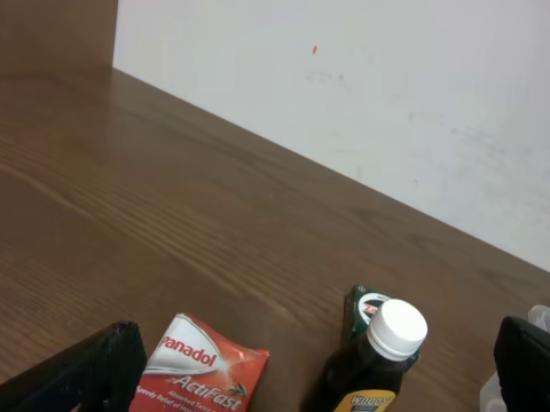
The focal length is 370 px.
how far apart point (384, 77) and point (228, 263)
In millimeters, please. 361
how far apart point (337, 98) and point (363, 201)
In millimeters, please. 166
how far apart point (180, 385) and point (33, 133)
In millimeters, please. 378
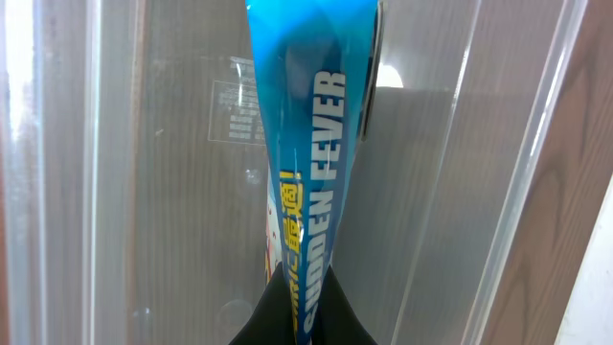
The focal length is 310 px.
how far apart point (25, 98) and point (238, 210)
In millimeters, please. 103
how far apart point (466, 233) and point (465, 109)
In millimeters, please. 102
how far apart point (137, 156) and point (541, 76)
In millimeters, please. 287
